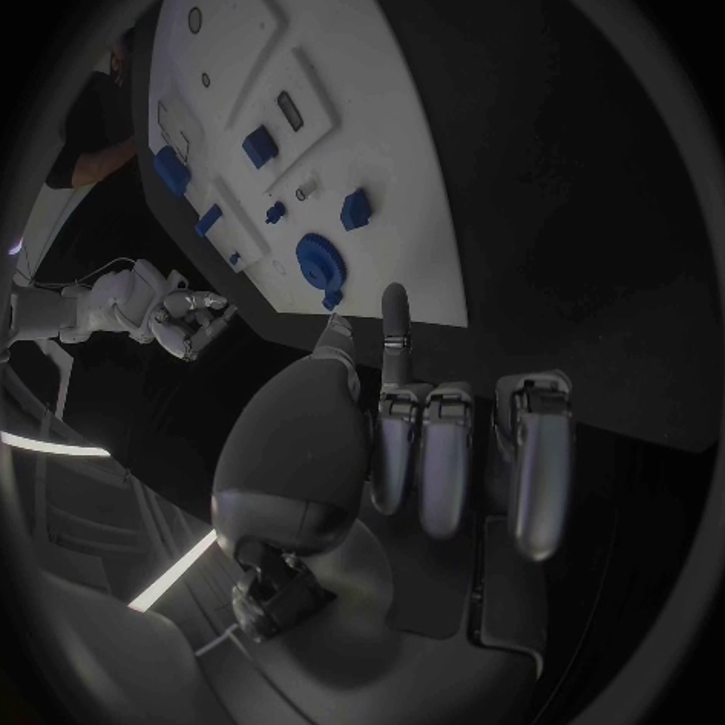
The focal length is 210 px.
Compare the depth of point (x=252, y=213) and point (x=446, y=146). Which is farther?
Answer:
Point (x=252, y=213)
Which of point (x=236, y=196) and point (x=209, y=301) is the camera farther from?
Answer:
Point (x=209, y=301)
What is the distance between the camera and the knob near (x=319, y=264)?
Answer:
8.1 in
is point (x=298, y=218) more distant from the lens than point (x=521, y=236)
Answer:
Yep
